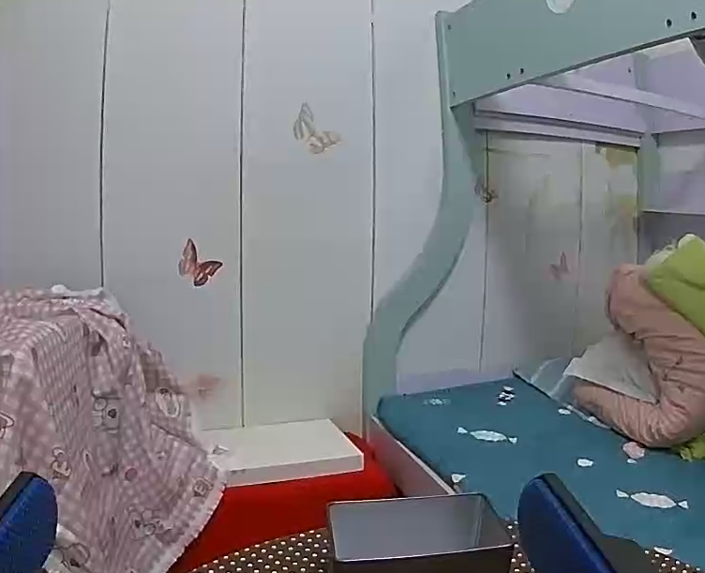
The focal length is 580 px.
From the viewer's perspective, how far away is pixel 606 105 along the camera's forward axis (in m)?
1.936

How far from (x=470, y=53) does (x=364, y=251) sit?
67.9cm

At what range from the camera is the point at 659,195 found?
2008 mm

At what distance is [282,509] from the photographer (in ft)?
4.478

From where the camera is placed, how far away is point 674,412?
1.282m

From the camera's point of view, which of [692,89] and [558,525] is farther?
[692,89]

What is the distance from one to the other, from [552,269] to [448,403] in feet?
2.068

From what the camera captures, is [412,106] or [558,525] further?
[412,106]

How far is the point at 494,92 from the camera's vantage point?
1.488 metres

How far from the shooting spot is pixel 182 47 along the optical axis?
1.499m

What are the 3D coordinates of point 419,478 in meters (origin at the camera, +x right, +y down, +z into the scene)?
(0.176, 0.481, 1.394)

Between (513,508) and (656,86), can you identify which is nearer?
(513,508)

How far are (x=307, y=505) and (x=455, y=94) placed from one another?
1.264 metres

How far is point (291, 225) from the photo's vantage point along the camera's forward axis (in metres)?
1.661

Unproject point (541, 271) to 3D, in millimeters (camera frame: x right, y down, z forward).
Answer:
(661, -57, 1941)

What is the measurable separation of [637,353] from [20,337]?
151.8 centimetres

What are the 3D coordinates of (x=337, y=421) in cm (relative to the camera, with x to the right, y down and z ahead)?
(-4.2, 42.1, 177.3)

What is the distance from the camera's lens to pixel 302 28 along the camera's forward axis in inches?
63.14

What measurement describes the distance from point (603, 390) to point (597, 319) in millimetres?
566

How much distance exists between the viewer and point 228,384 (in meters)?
1.650

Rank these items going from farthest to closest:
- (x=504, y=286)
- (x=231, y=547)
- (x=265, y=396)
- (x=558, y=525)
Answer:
1. (x=504, y=286)
2. (x=265, y=396)
3. (x=231, y=547)
4. (x=558, y=525)

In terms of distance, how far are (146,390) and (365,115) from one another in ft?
3.325

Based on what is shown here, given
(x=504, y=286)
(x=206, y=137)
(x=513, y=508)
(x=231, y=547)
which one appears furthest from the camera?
(x=504, y=286)
